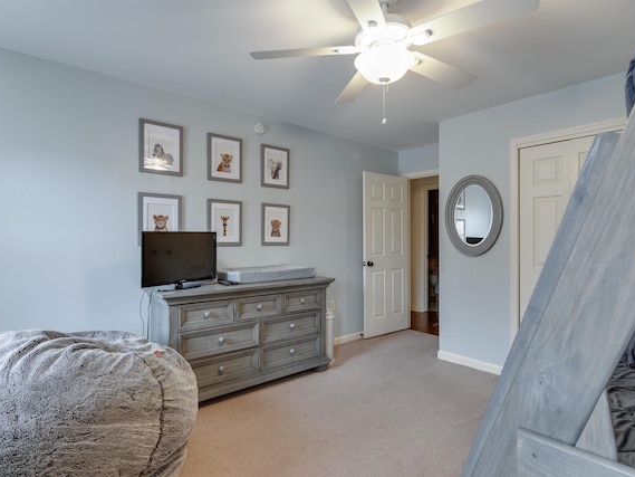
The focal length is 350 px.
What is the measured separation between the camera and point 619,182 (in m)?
0.45

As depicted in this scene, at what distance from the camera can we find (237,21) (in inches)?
77.9

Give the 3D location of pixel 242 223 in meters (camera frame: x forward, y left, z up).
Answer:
(3.38, 0.71, 0.14)

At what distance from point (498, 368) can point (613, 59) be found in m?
2.54

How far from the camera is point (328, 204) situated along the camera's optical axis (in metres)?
4.06

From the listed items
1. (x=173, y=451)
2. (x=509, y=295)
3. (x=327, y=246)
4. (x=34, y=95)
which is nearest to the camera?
(x=173, y=451)

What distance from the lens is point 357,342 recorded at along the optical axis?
4173 millimetres

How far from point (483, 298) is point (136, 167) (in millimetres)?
3234

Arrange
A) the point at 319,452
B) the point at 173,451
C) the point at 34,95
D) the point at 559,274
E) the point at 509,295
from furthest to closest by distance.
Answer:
the point at 509,295 → the point at 34,95 → the point at 319,452 → the point at 173,451 → the point at 559,274

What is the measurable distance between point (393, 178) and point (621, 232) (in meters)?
4.22

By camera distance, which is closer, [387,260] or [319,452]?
[319,452]

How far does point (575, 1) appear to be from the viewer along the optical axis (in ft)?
5.80

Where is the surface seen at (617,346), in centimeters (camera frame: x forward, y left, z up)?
(46, -40, -14)

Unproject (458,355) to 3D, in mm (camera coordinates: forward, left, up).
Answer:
(3478, -1406, -1170)

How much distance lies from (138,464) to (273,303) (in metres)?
1.66

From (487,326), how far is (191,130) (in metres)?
3.22

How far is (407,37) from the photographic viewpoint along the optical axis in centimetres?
164

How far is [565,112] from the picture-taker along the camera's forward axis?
280cm

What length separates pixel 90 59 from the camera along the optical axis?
2.44m

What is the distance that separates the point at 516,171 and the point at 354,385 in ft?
7.68

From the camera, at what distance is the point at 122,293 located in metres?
2.71

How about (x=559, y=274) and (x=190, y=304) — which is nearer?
(x=559, y=274)
